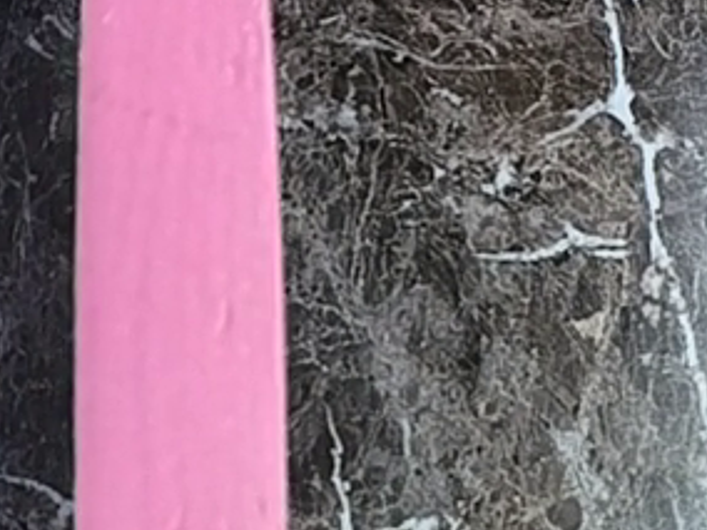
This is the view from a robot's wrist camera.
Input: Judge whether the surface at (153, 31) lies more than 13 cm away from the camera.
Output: nope
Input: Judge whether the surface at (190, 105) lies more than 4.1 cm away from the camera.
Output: yep
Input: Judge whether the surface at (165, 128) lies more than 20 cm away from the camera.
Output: nope
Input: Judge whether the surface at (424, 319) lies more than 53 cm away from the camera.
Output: nope
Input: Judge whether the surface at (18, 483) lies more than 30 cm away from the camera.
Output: yep
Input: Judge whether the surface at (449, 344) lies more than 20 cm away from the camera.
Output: yep
